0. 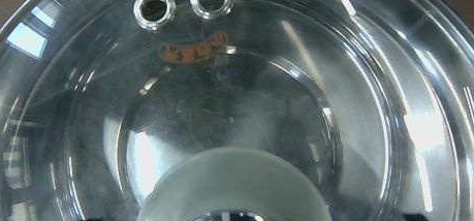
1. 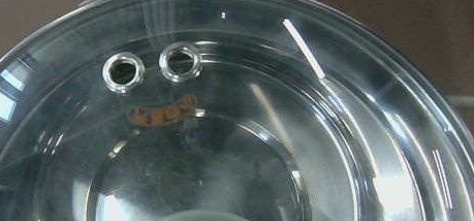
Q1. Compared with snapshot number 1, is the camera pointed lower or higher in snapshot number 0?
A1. lower

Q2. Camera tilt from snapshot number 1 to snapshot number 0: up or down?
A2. down

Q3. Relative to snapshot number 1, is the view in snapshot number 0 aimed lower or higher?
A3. lower

